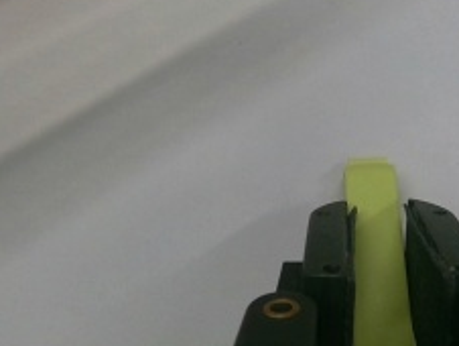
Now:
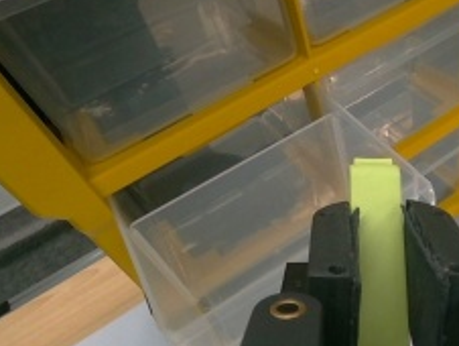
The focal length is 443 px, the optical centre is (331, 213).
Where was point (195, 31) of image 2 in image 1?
out of view
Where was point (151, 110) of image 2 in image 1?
out of view
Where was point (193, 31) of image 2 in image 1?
out of view
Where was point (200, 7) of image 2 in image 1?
out of view
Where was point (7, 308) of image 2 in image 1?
out of view
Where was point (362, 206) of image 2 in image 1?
moved
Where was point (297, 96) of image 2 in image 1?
out of view
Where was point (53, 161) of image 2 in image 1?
out of view
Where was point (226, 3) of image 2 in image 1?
out of view
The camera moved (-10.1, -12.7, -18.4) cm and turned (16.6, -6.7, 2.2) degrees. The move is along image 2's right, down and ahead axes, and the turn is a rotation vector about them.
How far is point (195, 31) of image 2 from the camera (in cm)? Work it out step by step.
In image 1: out of view, so can't triangulate
Depth by eye ≈ 19.1 cm
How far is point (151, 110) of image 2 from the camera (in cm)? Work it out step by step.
In image 1: out of view, so can't triangulate
Depth by eye ≈ 20.0 cm
